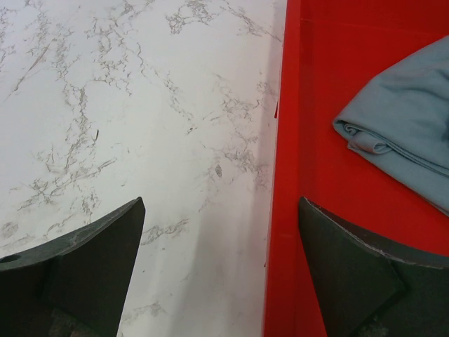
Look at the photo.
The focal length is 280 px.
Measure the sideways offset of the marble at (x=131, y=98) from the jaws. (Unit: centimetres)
It comes to 9.6 centimetres to the left.
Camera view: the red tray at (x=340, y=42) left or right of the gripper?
Right for the red tray at (x=340, y=42).
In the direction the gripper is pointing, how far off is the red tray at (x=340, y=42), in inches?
Approx. 10.7 inches.
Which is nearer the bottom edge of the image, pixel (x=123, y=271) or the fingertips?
Pixel (x=123, y=271) is closer to the bottom edge than the fingertips.
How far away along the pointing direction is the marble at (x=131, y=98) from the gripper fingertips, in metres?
0.170 metres in the pointing direction.
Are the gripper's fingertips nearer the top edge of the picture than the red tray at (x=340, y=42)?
No.
